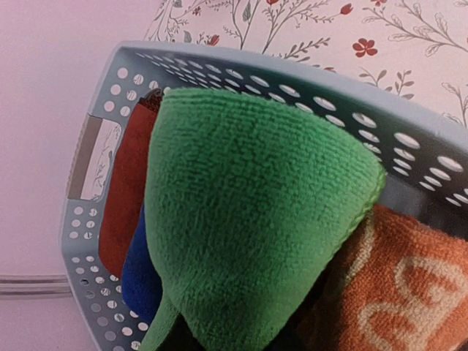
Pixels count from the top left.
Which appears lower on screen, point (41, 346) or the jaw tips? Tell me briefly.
In the frame, point (41, 346) appears lower than the jaw tips.

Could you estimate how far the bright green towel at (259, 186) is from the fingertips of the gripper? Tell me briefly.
About 2.4 inches straight-line.

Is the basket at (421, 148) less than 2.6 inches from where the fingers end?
no

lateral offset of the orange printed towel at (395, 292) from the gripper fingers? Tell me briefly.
I'd say 2.1 inches to the right.

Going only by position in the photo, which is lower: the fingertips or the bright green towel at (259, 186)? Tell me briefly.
The fingertips are lower in the photo.

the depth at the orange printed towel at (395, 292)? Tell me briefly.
Looks like 2.5 inches.

